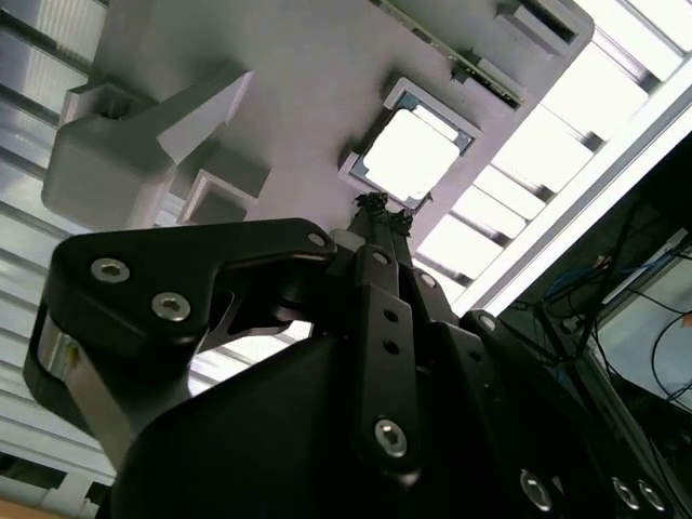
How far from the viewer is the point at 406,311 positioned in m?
0.10

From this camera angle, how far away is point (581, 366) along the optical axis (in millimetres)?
1048

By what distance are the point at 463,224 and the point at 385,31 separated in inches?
5.08

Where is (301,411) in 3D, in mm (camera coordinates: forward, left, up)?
(70, 7, -25)

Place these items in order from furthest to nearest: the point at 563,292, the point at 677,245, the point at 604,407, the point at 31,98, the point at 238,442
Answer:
1. the point at 563,292
2. the point at 604,407
3. the point at 677,245
4. the point at 31,98
5. the point at 238,442

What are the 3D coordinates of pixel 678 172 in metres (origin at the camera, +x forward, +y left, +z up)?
(1.045, -0.824, 0.210)

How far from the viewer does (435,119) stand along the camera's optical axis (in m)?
0.23

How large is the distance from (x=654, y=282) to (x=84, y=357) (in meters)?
1.38

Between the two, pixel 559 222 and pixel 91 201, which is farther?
pixel 559 222

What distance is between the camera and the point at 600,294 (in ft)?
3.57

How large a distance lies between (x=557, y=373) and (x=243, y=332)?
1145 mm

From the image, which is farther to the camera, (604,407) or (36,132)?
(604,407)

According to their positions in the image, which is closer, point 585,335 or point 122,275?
point 122,275

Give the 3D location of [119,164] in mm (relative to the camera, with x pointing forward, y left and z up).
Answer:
(115, 61, 25)

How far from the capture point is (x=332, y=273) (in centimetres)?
11.3

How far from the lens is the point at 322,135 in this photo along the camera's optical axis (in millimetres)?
250

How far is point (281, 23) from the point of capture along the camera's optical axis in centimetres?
21.9

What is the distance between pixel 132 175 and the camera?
11.6 centimetres

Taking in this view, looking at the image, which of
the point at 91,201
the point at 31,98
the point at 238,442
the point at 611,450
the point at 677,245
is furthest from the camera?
the point at 677,245

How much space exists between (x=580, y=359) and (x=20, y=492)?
4.004 ft

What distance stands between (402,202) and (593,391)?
1012 mm

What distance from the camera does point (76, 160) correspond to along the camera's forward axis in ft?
0.37
